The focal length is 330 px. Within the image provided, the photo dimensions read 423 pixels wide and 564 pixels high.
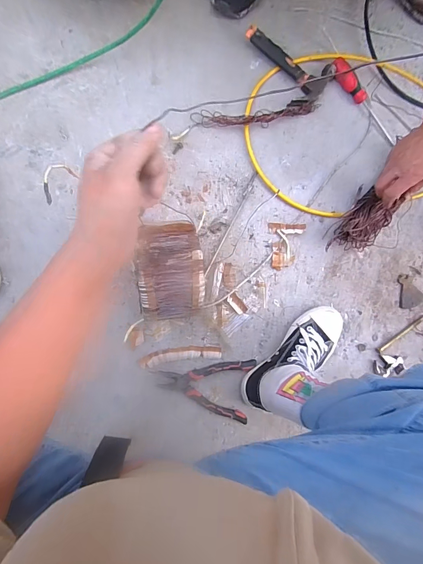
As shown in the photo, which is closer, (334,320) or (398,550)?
(398,550)

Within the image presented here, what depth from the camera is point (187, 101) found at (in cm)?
65.8

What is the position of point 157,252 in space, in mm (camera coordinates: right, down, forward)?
(-79, -43, 477)

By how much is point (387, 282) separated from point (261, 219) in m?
0.317

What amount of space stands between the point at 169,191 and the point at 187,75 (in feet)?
0.784

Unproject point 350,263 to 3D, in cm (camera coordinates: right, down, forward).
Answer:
(30.2, -4.1, 70.9)

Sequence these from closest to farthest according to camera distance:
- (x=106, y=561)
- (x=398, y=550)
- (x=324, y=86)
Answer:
(x=106, y=561)
(x=398, y=550)
(x=324, y=86)

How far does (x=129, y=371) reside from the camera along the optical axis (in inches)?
24.07

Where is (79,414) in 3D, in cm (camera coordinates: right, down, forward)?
(-24.3, 24.4, 60.0)

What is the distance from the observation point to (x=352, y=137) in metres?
0.715

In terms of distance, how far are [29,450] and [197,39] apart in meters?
0.743

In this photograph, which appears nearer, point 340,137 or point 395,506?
point 395,506

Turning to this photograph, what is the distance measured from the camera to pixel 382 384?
0.435 metres

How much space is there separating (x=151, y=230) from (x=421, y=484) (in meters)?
0.437

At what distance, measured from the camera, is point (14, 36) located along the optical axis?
59.5 centimetres

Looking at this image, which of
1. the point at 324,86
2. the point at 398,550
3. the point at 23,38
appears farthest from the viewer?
the point at 324,86

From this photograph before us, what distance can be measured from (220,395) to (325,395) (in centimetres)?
22.8

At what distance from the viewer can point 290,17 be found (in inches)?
27.25

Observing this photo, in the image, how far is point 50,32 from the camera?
60.8 cm

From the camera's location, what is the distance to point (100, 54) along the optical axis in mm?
603

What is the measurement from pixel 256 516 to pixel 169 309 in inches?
13.73

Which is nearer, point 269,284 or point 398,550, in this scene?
point 398,550

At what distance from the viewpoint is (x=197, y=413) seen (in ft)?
2.053
